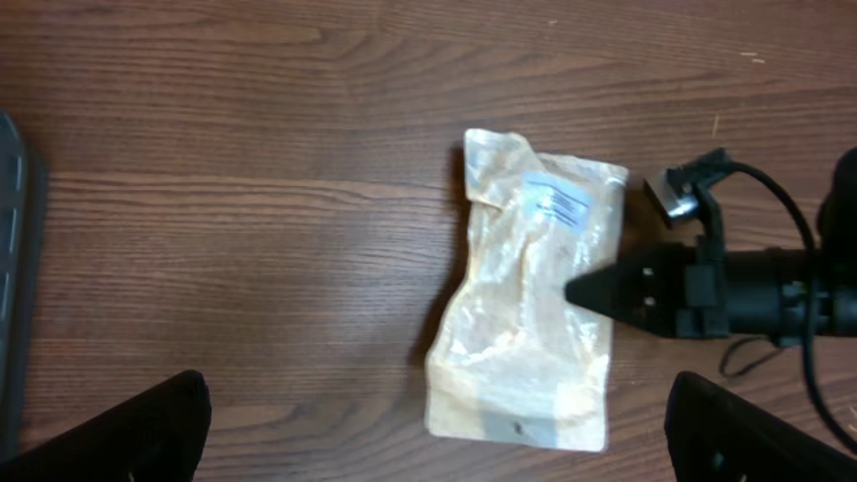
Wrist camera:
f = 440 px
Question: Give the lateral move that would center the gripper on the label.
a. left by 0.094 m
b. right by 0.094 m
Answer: b

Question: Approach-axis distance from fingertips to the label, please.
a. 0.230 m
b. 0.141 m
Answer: a

